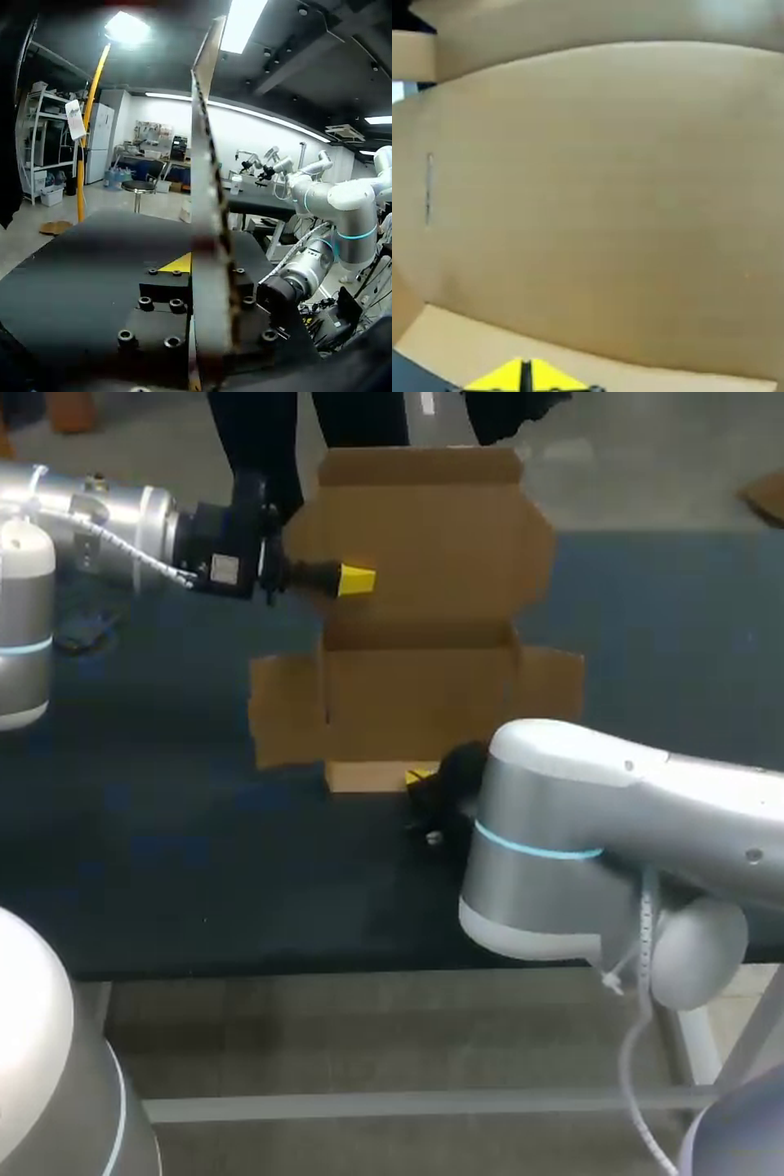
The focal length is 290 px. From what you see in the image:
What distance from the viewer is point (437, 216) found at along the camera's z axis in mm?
143

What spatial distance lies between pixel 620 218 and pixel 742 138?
2.35 inches

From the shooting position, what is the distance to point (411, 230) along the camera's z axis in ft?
0.493

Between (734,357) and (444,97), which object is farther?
(444,97)

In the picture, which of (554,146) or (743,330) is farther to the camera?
(554,146)

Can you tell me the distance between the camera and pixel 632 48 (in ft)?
0.376

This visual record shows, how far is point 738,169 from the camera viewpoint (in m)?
0.098

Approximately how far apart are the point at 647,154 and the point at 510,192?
0.063 m

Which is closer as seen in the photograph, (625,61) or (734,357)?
(734,357)

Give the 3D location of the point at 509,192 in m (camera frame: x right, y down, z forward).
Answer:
(-0.036, -0.002, 0.129)

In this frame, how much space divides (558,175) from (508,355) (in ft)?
0.288

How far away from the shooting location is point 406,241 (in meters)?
0.152

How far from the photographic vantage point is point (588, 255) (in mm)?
116

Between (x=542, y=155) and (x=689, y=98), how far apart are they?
0.068 meters

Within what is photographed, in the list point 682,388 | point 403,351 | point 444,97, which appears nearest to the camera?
point 682,388

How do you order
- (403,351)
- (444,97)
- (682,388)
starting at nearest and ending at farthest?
(682,388) < (403,351) < (444,97)

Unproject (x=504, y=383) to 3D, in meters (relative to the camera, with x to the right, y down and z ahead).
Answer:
(-0.026, 0.062, 0.078)

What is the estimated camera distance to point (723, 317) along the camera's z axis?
96mm

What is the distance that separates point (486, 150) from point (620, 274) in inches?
3.38

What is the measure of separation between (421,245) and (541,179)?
0.090 meters

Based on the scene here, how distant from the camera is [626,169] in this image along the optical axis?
0.368ft

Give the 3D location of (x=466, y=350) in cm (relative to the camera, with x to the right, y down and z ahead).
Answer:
(-5.9, 7.6, 11.7)

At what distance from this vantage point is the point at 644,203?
0.109 metres
